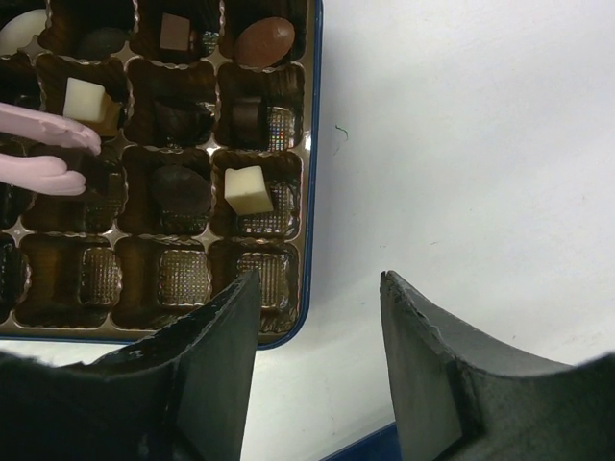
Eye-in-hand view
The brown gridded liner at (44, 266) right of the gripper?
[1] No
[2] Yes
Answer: [1]
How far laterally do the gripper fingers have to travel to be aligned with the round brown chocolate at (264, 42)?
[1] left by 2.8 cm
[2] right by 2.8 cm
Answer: [1]
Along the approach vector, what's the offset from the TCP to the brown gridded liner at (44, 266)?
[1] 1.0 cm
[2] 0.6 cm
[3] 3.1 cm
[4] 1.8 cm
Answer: [3]
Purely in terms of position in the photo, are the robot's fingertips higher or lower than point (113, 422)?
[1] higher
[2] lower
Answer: [1]
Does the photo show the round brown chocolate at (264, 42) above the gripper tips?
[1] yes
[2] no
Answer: [1]
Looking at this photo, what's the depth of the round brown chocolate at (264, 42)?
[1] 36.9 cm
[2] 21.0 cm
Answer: [2]
